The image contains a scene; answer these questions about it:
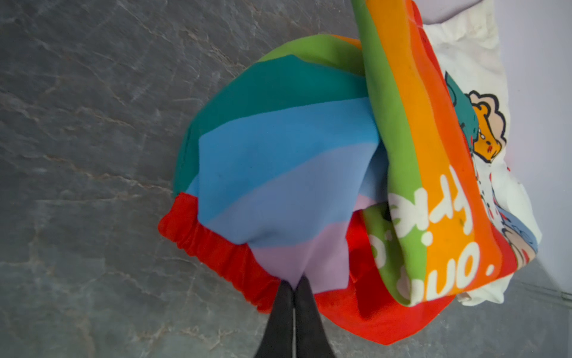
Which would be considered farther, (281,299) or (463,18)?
(463,18)

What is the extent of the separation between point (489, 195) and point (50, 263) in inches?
12.50

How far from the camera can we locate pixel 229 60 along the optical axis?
0.134 m

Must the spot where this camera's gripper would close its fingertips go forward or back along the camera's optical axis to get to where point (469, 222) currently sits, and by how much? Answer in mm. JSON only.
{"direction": "forward", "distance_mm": 20}

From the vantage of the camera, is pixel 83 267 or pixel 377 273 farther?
pixel 377 273

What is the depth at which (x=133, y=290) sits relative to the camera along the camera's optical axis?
10.1 centimetres

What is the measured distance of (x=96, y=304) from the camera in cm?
9.4

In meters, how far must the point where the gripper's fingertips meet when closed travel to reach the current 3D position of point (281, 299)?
0.018

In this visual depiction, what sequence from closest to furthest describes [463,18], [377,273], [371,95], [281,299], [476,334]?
[281,299] < [371,95] < [377,273] < [463,18] < [476,334]

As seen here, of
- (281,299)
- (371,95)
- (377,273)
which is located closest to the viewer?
(281,299)

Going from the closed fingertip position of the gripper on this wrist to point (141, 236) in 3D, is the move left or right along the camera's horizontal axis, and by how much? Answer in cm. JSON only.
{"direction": "left", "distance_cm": 7.6}

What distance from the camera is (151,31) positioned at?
0.372 ft

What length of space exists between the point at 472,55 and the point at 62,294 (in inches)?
13.87

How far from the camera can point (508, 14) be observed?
19.1 centimetres

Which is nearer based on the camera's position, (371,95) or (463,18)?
(371,95)

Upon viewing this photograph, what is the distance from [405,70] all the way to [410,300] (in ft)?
0.372

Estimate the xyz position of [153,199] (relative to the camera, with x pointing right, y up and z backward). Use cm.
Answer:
(-7.3, -1.2, -10.8)

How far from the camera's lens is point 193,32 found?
125 millimetres

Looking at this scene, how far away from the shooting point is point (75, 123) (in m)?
0.095

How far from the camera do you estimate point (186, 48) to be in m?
0.122

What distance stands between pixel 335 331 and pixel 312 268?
3.96 inches

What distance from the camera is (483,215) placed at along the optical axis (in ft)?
0.426

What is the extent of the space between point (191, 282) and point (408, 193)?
124 mm

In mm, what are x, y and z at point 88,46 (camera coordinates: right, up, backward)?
(-100, 60, -100)

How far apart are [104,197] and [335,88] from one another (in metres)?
0.126

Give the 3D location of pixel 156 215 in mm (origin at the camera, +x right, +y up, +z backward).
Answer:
(-71, -20, -108)

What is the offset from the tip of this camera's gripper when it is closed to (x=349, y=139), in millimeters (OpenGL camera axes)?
(29, 67, -1)
